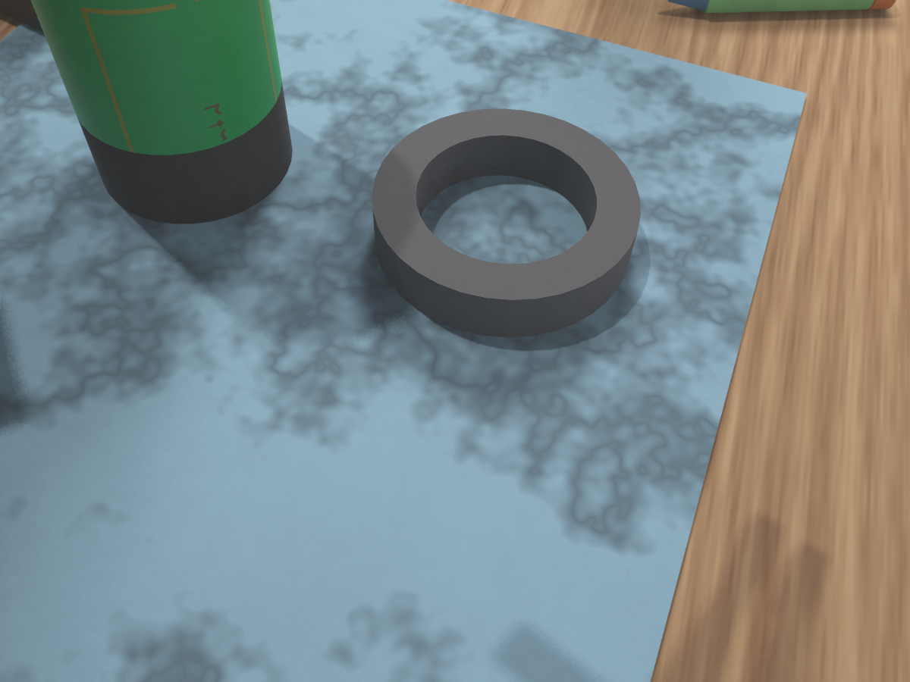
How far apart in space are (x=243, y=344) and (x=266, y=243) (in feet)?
0.178

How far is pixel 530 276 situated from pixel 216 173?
140 millimetres

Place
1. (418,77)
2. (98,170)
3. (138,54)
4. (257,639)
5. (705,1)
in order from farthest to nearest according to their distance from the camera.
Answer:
(705,1)
(418,77)
(98,170)
(138,54)
(257,639)

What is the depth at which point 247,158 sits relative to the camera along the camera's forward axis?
0.381 m

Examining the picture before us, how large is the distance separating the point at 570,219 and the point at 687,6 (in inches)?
7.11

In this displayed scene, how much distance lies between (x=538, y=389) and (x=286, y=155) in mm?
163

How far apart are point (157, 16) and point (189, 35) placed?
0.044 ft

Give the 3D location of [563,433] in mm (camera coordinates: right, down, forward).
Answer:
(41, 35, 336)

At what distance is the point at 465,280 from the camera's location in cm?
34.8

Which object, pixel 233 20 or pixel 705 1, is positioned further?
pixel 705 1

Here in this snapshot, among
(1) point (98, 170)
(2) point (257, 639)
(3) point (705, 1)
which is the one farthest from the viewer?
(3) point (705, 1)

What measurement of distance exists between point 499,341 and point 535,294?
0.090ft

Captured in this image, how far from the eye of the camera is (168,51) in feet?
1.067

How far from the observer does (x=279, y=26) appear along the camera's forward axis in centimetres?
48.2

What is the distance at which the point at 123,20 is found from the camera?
0.312 m

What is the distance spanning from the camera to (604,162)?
1.279 feet

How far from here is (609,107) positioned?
449 millimetres

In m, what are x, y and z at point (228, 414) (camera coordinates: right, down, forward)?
(-0.085, 0.028, 0.337)

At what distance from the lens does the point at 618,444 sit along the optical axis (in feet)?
1.095

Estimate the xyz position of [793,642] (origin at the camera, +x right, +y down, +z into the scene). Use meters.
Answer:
(0.111, 0.099, 0.294)

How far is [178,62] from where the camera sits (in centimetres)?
33.0

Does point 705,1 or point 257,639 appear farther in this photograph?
point 705,1
